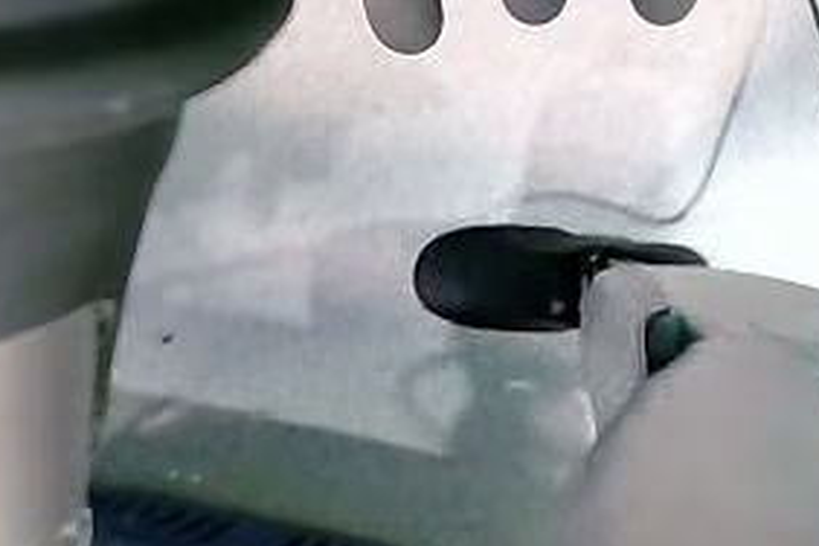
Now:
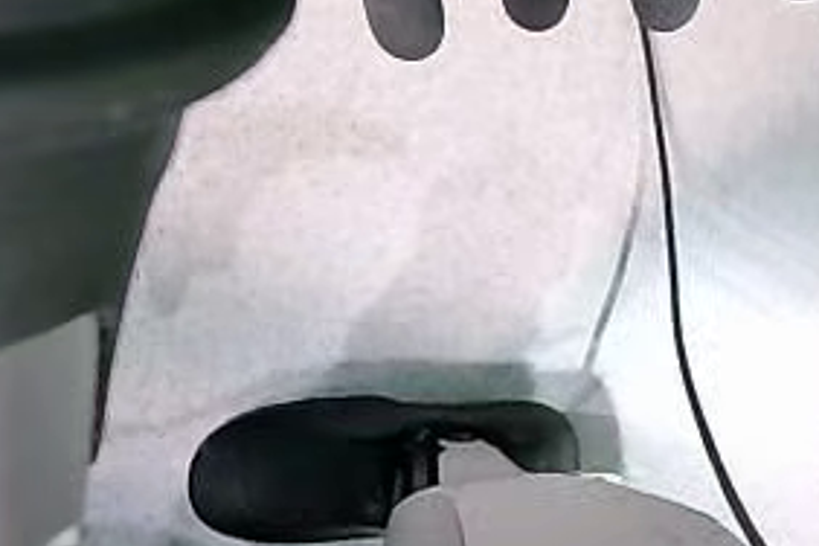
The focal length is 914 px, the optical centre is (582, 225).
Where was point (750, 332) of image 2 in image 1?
out of view
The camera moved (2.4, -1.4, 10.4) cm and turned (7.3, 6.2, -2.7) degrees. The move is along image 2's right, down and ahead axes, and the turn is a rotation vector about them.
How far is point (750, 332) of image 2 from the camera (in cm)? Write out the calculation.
Same point in image 1: out of view, so can't triangulate
Depth ≈ 56.2 cm
